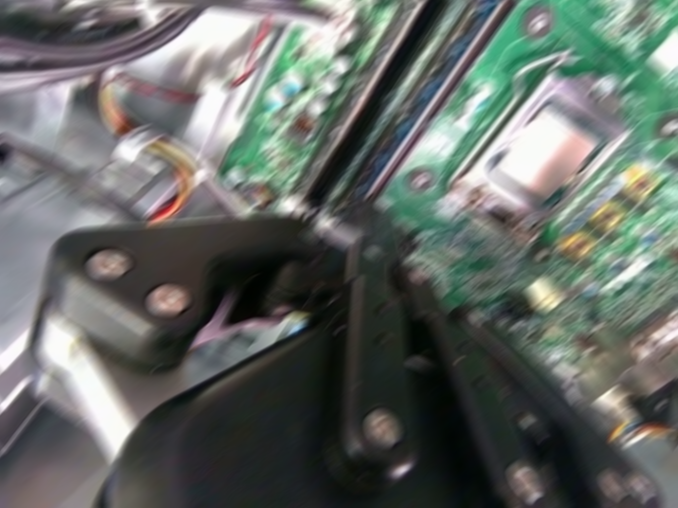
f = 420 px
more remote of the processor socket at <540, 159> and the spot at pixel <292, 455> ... the processor socket at <540, 159>
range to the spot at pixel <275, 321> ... 113 millimetres
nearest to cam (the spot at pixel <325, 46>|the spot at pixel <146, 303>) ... the spot at pixel <146, 303>
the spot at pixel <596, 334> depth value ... 233 millimetres
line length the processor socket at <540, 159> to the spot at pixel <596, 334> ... 117 millimetres
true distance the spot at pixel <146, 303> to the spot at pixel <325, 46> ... 111 millimetres
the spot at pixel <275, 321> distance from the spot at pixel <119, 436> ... 51 millimetres
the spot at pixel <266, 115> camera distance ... 181 millimetres
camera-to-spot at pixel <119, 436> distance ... 66 millimetres
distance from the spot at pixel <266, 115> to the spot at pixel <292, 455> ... 151 millimetres
